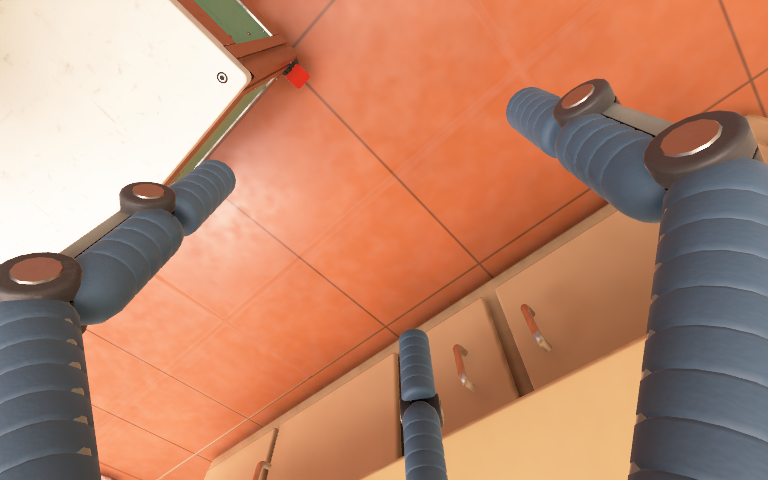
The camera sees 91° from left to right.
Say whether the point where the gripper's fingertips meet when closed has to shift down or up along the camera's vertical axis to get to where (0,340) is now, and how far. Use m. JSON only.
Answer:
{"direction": "down", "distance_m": 0.026}

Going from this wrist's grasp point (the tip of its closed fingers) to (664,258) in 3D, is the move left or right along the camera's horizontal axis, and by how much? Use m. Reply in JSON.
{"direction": "right", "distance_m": 0.043}

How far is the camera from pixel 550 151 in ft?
0.366

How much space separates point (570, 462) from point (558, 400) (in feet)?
0.156

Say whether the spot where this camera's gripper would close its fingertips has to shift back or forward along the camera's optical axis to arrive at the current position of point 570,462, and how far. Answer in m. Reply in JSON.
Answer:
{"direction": "forward", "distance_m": 0.109}

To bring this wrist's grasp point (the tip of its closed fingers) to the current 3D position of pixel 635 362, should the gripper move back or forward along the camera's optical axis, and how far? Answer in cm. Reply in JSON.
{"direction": "forward", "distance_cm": 12.2}

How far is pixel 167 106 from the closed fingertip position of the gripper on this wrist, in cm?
35.7

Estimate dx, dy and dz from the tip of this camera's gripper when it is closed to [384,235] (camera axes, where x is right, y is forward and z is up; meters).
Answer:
(0.001, 0.690, 0.002)

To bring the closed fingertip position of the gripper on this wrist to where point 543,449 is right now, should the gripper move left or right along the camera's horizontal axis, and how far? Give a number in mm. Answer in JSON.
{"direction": "right", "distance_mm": 125}

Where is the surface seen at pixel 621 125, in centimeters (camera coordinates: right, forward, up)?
(5.4, 8.5, 2.6)

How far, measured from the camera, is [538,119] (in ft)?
0.371

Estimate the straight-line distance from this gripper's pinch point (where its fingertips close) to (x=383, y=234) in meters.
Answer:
0.688

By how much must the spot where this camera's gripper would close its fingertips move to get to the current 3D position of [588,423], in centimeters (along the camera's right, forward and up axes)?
(15.4, 11.8, -14.6)

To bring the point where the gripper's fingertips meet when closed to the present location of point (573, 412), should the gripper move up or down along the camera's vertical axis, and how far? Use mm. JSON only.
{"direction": "down", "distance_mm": 144}

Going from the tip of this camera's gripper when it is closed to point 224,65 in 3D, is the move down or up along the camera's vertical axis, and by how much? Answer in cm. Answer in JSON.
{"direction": "up", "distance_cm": 16.9}

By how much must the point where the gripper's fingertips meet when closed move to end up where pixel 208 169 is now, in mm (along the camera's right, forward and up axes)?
(-66, -25, 19)

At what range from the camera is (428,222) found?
0.839 meters

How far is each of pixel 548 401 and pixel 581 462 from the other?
0.052 m

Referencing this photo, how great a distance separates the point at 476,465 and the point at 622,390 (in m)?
0.135

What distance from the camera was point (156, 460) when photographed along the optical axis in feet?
4.400
